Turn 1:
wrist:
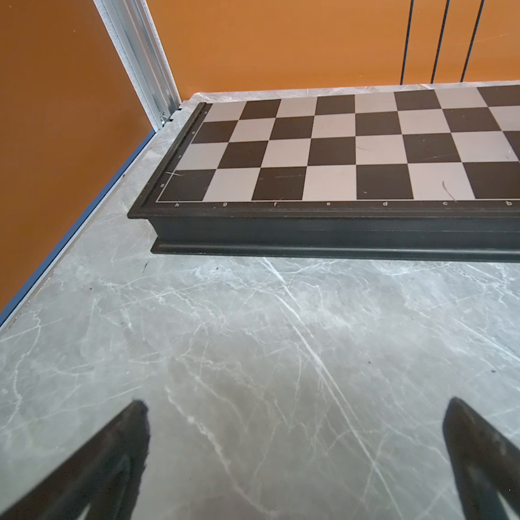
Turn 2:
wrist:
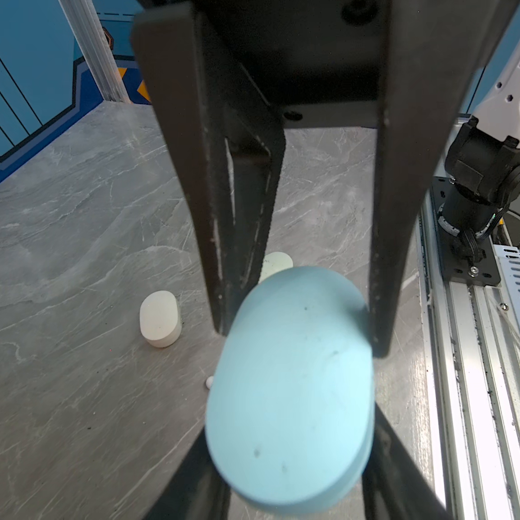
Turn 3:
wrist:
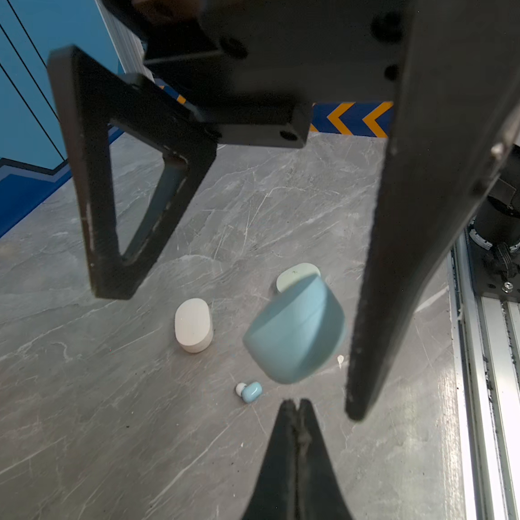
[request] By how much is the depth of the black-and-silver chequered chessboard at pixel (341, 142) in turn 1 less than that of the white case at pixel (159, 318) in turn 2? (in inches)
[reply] 3.7
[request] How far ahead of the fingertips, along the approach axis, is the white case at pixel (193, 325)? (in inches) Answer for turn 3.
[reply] 8.5
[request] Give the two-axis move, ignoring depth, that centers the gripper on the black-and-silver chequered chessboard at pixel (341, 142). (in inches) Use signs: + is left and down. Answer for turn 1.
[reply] -1.5, -1.9
